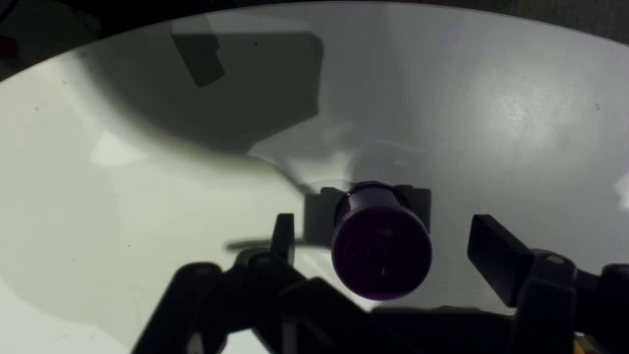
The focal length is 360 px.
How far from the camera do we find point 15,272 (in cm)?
24.7

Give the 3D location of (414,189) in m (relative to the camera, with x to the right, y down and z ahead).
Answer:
(0.058, 0.006, 0.211)

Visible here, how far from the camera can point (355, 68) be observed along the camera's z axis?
0.200 m

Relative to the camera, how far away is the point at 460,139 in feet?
0.665

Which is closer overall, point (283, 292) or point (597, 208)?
point (283, 292)

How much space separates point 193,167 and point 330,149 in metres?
0.085

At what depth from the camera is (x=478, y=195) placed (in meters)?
0.208

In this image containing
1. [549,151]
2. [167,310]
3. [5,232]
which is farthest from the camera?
[5,232]

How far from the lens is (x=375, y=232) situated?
16.1 cm

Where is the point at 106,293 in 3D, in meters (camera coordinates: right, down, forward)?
(-0.142, 0.077, 0.243)

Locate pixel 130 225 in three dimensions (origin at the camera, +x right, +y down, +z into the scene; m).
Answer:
(-0.119, 0.030, 0.232)

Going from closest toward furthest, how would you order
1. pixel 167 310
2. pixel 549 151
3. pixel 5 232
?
pixel 167 310 → pixel 549 151 → pixel 5 232

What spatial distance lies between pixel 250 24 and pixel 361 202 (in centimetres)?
11.6

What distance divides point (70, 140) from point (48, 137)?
0.047ft

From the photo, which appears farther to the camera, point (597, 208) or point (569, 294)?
point (597, 208)

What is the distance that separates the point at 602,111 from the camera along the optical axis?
193mm

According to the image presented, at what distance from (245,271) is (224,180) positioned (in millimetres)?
113

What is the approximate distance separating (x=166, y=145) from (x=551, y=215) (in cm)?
23.0

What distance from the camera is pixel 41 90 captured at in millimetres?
219

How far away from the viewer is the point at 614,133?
195mm

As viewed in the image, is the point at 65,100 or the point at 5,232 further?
the point at 5,232

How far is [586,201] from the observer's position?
8.02 inches

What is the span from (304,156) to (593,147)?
15.9 centimetres
